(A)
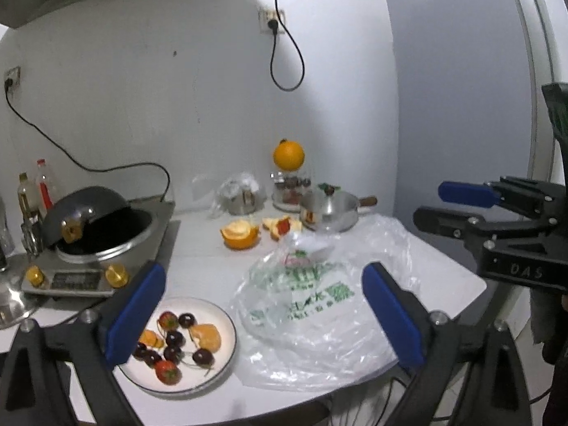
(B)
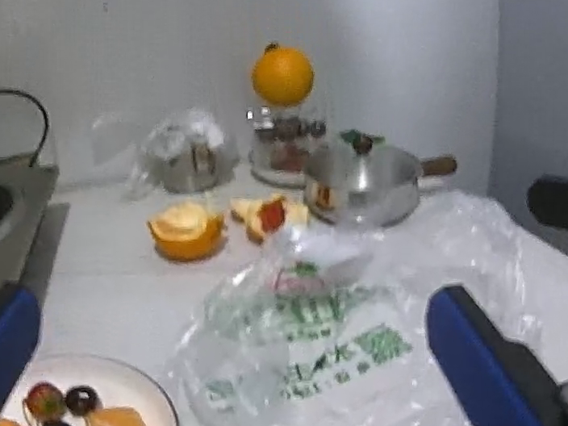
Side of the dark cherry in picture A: left.
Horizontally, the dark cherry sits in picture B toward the left.
